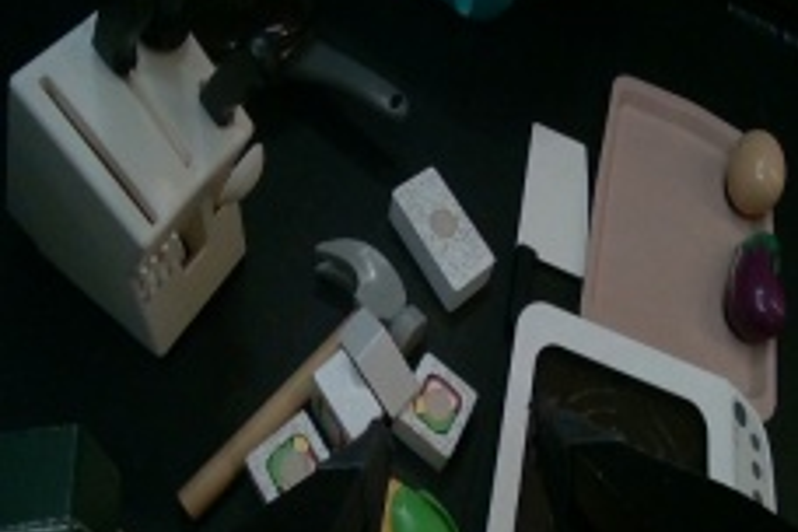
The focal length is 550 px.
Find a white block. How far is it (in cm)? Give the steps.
Position in the image: (435, 425)
Opposite edges: (414, 402), (462, 424)
Span in the image = √((462 - 414)² + (424 - 402)²) = 53 px
Physical span ≈ 3.2 cm
Distance from the camera = focal length × physical span / span in the image = 550 × 3.2 / 53 = 33.2 cm
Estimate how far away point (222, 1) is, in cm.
40.1
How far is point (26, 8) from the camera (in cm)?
41.6
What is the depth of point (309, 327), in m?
0.371
